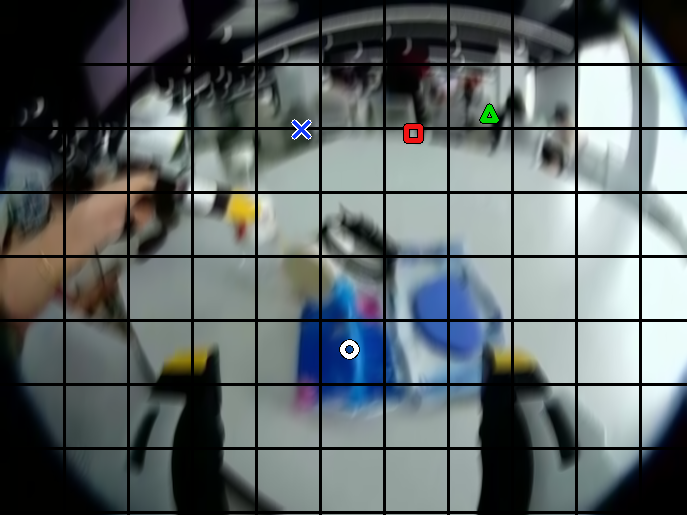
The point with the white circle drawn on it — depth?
Around 18.5 cm.
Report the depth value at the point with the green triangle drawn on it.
Close to 371.5 cm.
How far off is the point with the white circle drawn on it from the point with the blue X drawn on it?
390.1 cm or so.
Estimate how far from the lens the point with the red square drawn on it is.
The point with the red square drawn on it sits about 193.6 cm away.
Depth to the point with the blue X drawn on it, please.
Around 334.3 cm.
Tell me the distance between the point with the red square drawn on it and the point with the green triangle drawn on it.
About 374.9 cm apart.
